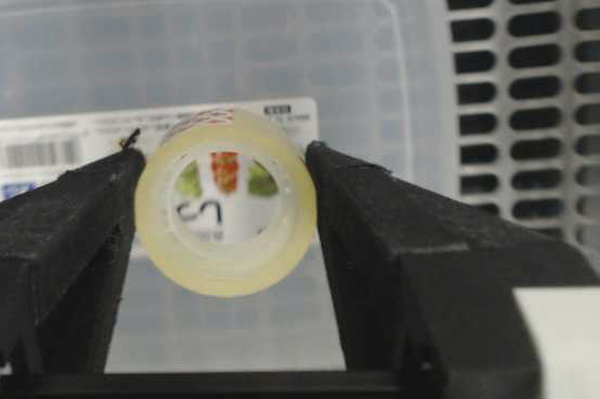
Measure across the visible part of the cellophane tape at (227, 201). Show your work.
True size ≈ 3.8 cm
Opposite edges: (135, 201), (315, 201)
Size in pixels = 315 - 135 = 180 px
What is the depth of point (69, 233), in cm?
11.4
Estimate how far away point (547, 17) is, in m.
0.31
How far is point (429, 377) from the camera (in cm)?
8.1
